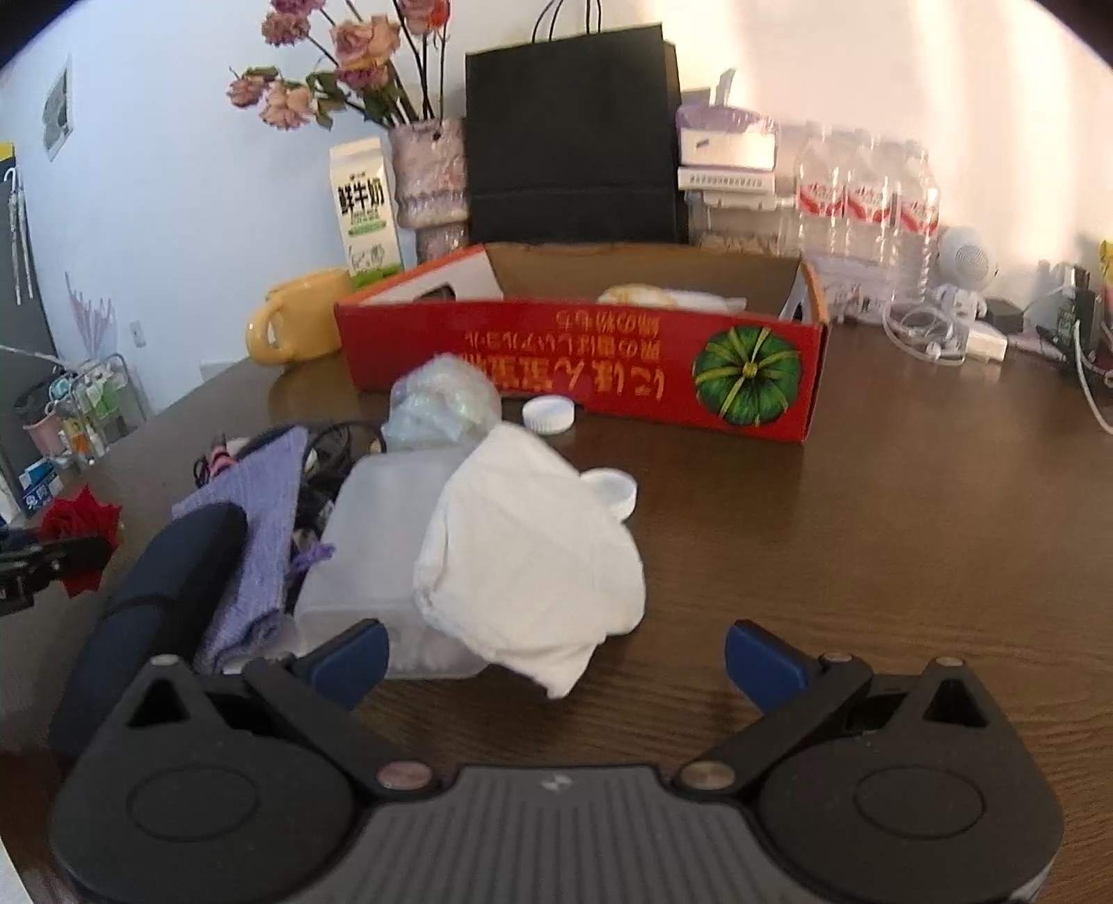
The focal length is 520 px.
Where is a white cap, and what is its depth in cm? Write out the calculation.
Position in the image: (547, 416)
Opposite edges: (522, 415), (574, 415)
Size in the image = 574 - 522 = 52 px
Real size: about 3.0 cm
Distance = focal length * real size / size in the image = 520 * 3.0 / 52 = 30.0 cm
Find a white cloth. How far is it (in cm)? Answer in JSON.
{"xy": [527, 569], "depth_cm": 13.8}
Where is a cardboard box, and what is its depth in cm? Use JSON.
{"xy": [515, 312], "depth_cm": 28.7}
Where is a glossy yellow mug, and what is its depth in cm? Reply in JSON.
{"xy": [299, 315], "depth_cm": 44.3}
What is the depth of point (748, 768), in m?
0.057
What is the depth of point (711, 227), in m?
0.487
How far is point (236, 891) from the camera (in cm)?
3.1
